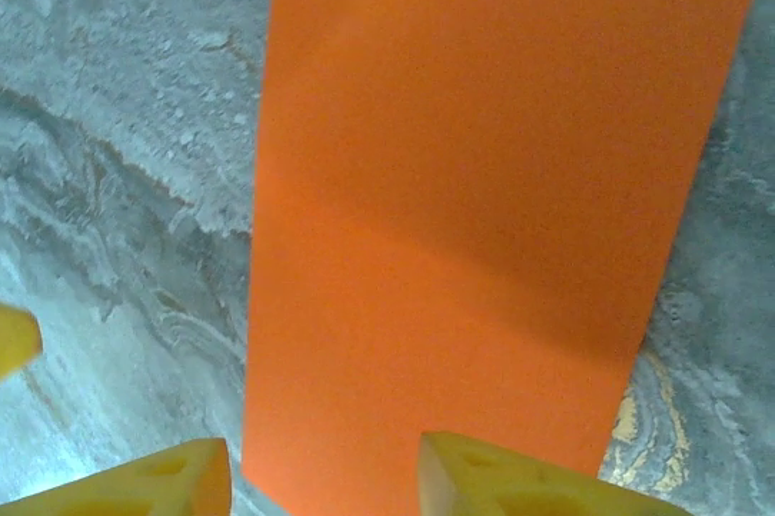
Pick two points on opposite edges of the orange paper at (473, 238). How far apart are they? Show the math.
Real span ≈ 9.9 cm
Edges: (255, 216), (666, 258)
Span in the image = √((666 - 255)² + (258 - 216)²) = 413 px
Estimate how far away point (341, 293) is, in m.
0.144
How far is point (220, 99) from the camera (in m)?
0.157
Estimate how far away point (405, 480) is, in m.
0.143
